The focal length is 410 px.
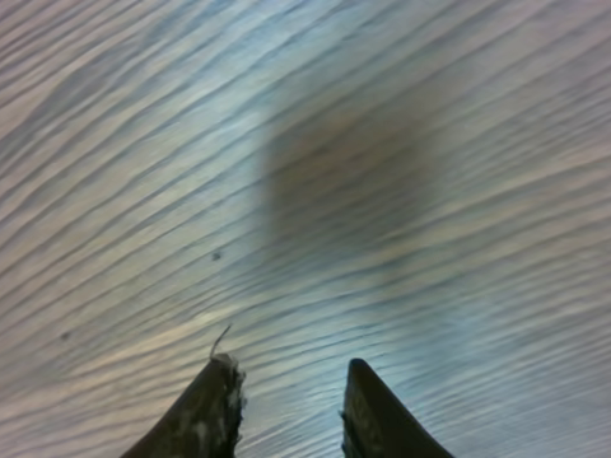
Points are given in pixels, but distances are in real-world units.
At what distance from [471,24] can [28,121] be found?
0.185 meters

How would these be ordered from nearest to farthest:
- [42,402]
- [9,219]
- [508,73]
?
[508,73] → [9,219] → [42,402]

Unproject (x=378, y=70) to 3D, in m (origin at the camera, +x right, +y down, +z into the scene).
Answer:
(0.029, -0.062, 0.161)

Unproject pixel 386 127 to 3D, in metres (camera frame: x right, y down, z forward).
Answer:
(0.033, -0.041, 0.168)

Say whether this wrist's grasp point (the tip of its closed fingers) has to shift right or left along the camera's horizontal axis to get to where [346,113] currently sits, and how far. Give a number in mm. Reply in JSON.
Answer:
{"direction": "right", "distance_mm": 19}

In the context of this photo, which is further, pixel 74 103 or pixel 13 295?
pixel 13 295

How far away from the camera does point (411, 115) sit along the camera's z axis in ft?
0.544

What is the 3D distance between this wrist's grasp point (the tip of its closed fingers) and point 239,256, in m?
0.099

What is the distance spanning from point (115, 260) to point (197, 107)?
8.2 centimetres

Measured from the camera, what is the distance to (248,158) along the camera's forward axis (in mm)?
174

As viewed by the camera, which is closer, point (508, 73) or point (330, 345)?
point (508, 73)

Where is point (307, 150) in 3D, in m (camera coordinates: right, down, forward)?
(0.001, -0.033, 0.172)

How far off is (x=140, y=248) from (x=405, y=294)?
4.86 inches

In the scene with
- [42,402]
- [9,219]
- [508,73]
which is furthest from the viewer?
[42,402]

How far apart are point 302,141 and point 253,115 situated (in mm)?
23

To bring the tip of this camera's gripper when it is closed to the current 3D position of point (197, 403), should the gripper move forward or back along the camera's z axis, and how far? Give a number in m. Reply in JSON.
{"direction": "back", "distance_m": 0.024}

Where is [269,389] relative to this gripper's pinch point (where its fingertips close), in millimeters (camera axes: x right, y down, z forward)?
(-17, 47, 114)

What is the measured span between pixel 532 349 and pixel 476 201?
79mm

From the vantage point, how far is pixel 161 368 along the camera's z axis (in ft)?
0.685

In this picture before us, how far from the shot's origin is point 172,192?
7.10 inches

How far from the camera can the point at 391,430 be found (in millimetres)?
63

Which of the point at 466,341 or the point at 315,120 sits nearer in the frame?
the point at 315,120

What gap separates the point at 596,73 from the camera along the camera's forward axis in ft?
0.518

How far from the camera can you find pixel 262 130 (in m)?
0.170

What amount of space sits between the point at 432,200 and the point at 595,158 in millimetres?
66

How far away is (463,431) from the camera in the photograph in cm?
21.1

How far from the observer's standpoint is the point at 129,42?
163 millimetres
